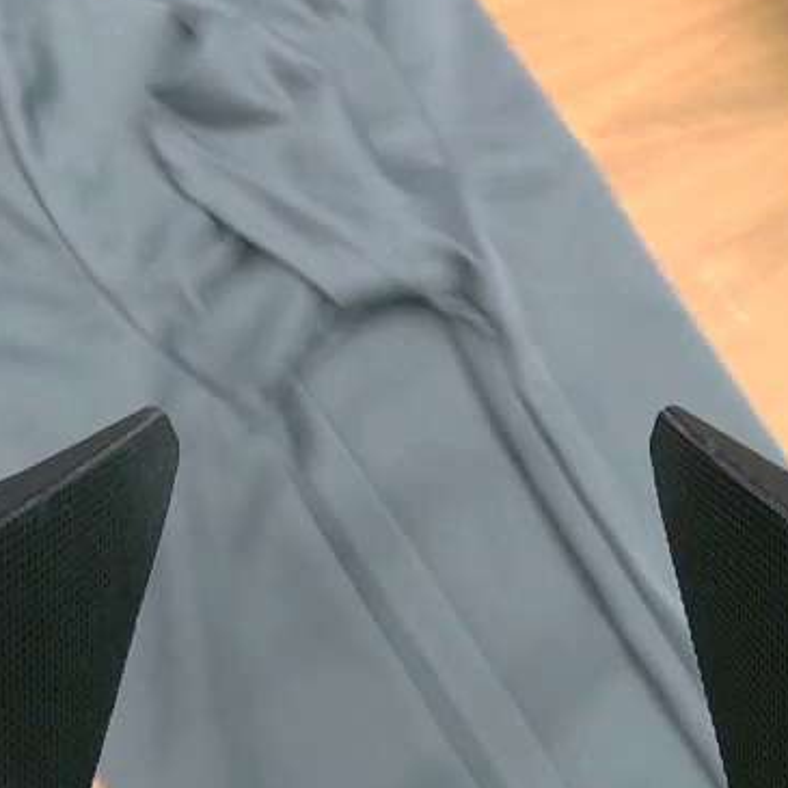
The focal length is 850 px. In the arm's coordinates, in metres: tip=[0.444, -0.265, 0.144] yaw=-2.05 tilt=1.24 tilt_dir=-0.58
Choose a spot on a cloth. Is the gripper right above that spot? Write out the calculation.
Cloth: at (257, 191)
Where the gripper would land: (312, 518)
Offset right in the picture ~ -0.024 m
Offset up in the picture ~ 0.109 m
Picture right, in the arm's axes = (cos(yaw), sin(yaw)) = (cos(-2.05), sin(-2.05)) = (-0.461, -0.887)
Picture up, in the arm's axes = (-sin(yaw), cos(yaw)) = (0.887, -0.461)
Move = offset right * picture right + offset up * picture up = -0.024 * (-0.461, -0.887) + 0.109 * (0.887, -0.461) = (0.108, -0.029) m
New position = tip + move = (0.444, -0.265) + (0.108, -0.029) = (0.552, -0.294) m
Length of the move = sqrt(0.108**2 + (-0.029)**2) = 0.112 m
Lined up (within 0.02 m)? 0.112 >= 0.02, so no
